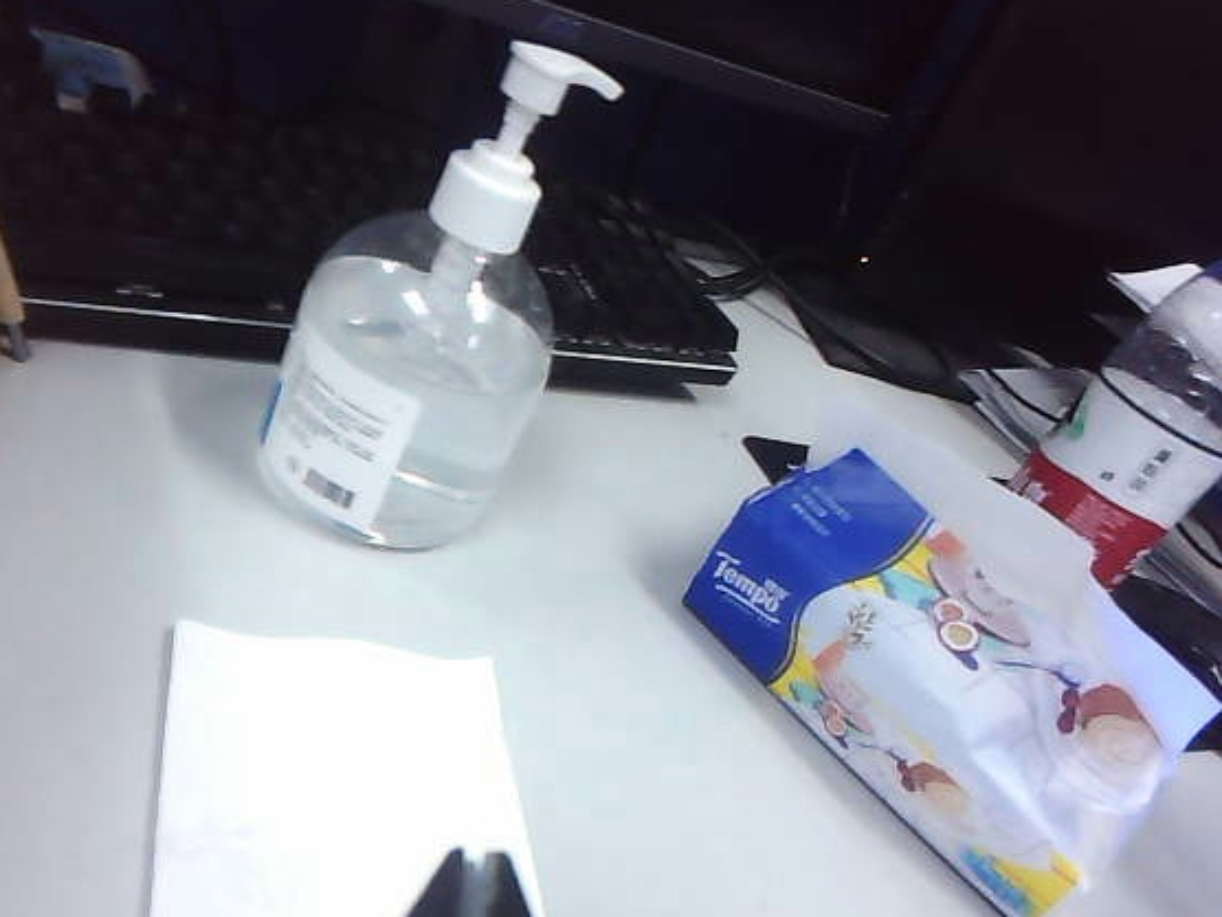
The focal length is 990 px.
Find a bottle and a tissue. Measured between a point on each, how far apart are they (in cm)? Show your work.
Bottle: pixel (405, 390), depth ≈ 30.3 cm
Tissue: pixel (326, 799), depth ≈ 25.9 cm
Difference across the image ≈ 11.0 cm
Depth difference = 30.3 - 25.9 = 4.4 cm
Distance = √(difference across the image² + depth difference²) = √(11.0² + 4.4²) = 11.8 cm
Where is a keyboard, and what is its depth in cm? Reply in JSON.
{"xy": [295, 203], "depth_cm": 43.0}
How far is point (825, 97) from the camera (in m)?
0.607
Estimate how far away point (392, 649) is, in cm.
30.9
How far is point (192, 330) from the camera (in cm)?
37.7
